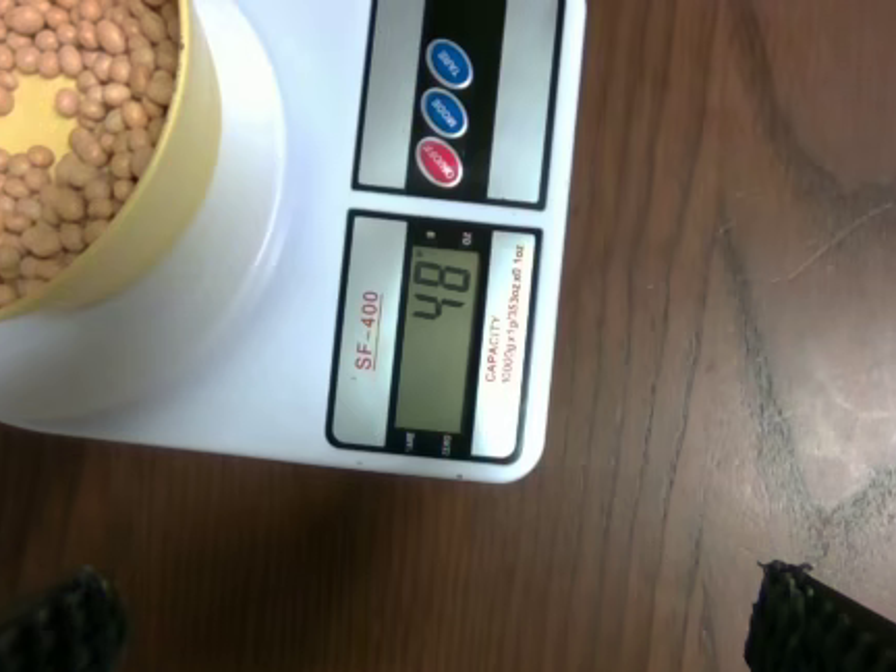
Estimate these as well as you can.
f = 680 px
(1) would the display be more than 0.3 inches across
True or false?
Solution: True.
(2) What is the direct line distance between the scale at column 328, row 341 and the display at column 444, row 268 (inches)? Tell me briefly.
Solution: Roughly 1.6 inches.
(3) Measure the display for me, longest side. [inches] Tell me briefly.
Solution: About 2.1 inches, I think.
